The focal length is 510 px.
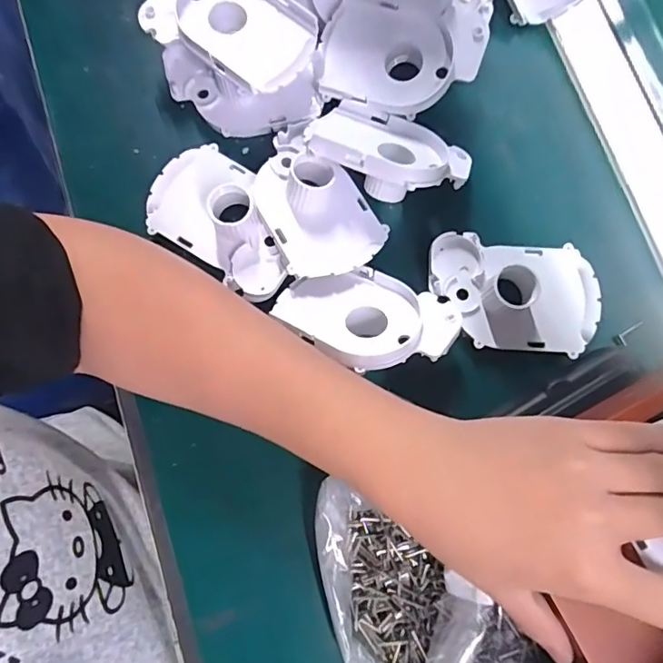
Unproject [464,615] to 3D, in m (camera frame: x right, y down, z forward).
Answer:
(0.070, 0.149, 0.268)

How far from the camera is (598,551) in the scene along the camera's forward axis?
19.3cm

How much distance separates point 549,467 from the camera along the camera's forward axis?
203 millimetres

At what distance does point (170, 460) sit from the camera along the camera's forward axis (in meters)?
0.304

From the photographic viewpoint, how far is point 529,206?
1.101ft

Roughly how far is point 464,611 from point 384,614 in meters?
0.044

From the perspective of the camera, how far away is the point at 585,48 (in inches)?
13.68

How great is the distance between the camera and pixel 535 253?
1.035ft

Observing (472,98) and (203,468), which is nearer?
(203,468)

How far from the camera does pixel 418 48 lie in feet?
1.051

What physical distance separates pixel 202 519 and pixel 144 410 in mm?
72

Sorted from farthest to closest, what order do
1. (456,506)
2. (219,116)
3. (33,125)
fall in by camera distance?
1. (33,125)
2. (219,116)
3. (456,506)

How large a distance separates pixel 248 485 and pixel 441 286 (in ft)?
0.547

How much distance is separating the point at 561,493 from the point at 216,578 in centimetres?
19.6

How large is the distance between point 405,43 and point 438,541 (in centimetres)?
29.2

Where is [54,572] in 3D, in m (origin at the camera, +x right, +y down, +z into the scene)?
(-0.111, 0.096, 0.203)

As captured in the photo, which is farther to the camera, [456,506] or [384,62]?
[384,62]

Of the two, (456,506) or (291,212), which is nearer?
(456,506)

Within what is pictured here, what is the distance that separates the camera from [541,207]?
337mm

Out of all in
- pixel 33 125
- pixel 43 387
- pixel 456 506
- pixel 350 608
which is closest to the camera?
pixel 456 506

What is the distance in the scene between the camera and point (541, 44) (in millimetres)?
354

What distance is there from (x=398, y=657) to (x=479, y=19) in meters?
0.376

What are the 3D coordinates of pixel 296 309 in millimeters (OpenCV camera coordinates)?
(-21, -13, 300)
